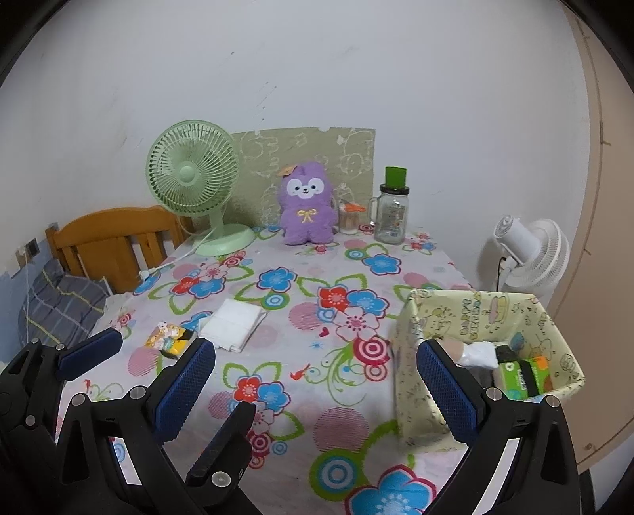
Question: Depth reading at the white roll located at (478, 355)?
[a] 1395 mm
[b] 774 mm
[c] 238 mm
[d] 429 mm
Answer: c

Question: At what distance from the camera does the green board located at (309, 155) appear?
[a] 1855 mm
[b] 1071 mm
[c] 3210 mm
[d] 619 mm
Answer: d

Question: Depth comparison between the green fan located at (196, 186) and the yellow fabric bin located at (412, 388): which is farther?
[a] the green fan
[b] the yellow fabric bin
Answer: a

